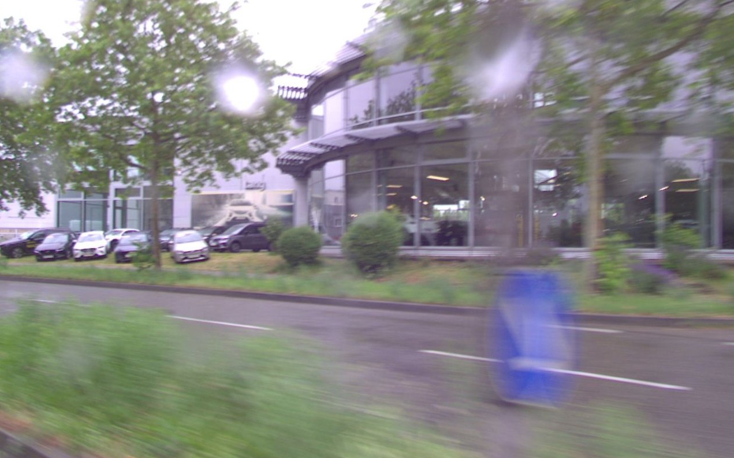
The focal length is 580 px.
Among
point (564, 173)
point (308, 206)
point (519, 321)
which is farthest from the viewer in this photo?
point (308, 206)

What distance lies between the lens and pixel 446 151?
2658cm

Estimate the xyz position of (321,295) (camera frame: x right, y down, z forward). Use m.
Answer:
(-1.09, 1.51, 13.55)

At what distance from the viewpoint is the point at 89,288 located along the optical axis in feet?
60.2

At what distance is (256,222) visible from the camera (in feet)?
131

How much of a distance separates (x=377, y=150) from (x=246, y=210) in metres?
17.1

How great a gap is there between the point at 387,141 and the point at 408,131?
1.80m

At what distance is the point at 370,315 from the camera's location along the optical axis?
1139 centimetres

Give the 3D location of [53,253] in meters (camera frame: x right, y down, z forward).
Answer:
(-18.74, 1.42, 33.66)

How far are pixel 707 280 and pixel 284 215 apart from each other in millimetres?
27150

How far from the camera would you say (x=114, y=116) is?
71.6 ft

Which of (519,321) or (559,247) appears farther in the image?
(559,247)

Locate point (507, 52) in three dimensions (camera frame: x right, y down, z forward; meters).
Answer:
(0.61, -0.75, 2.53)

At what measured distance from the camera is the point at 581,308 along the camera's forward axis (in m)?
10.3

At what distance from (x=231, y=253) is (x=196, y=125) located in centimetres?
1473

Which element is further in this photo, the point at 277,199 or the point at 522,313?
the point at 277,199

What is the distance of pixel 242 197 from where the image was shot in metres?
40.1

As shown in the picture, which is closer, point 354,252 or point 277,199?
point 354,252

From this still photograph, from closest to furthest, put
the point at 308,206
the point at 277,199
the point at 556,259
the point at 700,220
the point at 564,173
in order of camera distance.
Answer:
the point at 556,259 < the point at 700,220 < the point at 564,173 < the point at 308,206 < the point at 277,199

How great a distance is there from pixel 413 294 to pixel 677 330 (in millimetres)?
5543

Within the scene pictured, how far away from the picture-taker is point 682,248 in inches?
735

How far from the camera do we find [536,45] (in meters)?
2.42

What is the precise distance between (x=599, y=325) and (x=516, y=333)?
1409mm
